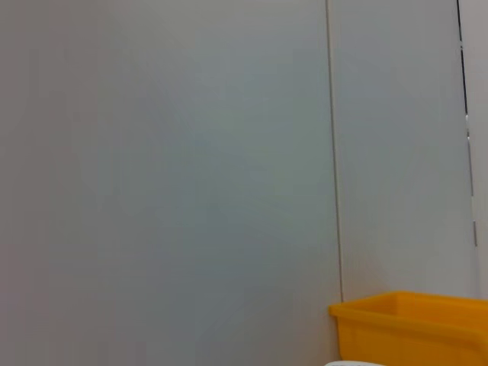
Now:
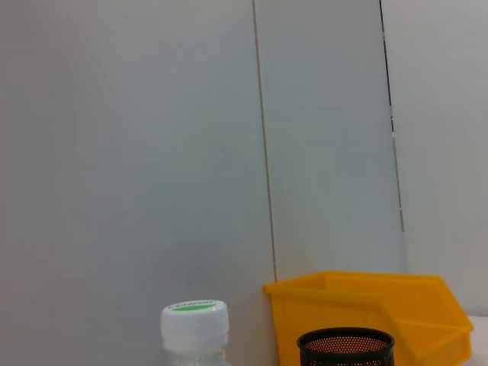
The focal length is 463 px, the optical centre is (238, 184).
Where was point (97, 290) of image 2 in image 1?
[152, 311]
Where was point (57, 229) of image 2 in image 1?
[109, 241]
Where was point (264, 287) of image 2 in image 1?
[329, 309]
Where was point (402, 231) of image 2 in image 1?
[475, 246]
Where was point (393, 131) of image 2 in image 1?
[468, 136]
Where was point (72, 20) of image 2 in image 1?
[131, 2]
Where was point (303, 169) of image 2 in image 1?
[372, 176]
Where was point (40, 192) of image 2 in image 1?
[91, 198]
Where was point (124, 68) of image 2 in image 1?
[186, 58]
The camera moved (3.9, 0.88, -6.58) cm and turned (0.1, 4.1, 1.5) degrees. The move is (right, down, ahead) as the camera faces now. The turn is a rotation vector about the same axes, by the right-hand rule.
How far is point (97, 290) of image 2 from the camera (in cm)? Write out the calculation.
In image 1: (152, 311)
Lens distortion: small
Corrected for the turn = (152, 311) rotated by (-0.1, -4.1, -1.5) degrees = (121, 317)
Disparity in y = 317 − 290 = 27 px
Pixels from centre = 317 − 184 = 133 px
Depth = (focal length × move down − pixels from centre × move ahead) ÷ disparity = (463 × 0.88 − 133 × (-6.58)) ÷ 27 = (407.44 − (-875.14)) ÷ 27 = 1282.58 ÷ 27 = 47.5 cm
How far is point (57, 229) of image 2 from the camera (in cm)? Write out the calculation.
In image 1: (109, 241)
Lens distortion: small
Corrected for the turn = (109, 241) rotated by (-0.1, -4.1, -1.5) degrees = (74, 247)
Disparity in y = 247 − 229 = 18 px
Pixels from centre = 247 − 184 = 63 px
Depth = (focal length × move down − pixels from centre × move ahead) ÷ disparity = (463 × 0.88 − 63 × (-6.58)) ÷ 18 = (407.44 − (-414.54)) ÷ 18 = 821.98 ÷ 18 = 45.7 cm
